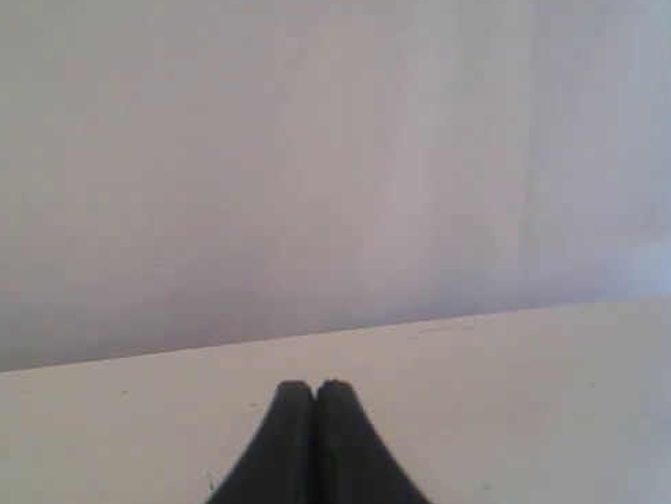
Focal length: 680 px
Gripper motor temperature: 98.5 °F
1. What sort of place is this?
A bare, pale surface by a plain backdrop
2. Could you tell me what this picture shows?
Dark gripper fingers point over an empty, cream-coloured surface with a few small dark marks, in front of a plain pale backdrop.
3. Who's closer to the camera, the plain pale wall at (282, 130) or the bare table at (33, 474)? Answer in a sentence.
In this photo, of the plain pale wall at (282, 130) and the bare table at (33, 474), the one closer to the camera is the bare table.
4. Is the point at (470, 75) nearer the camera than the point at (475, 412), or is it the reverse? Answer in a sentence.
Comparing how far the point at (470, 75) and the point at (475, 412) are from the camera, the nearer is the point at (475, 412).
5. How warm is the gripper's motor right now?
The gripper motor is at 98.5 °F.
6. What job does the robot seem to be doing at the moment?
No clear task is going on, as the gripper isn't holding or reaching for anything visible.
7. How far back from the lens is the point at (423, 178)? Answer in a sentence.
The distance from the camera to the point at (423, 178) is 840mm.
8. Is the point at (620, 413) more remote from the camera than the point at (145, 264)?
no
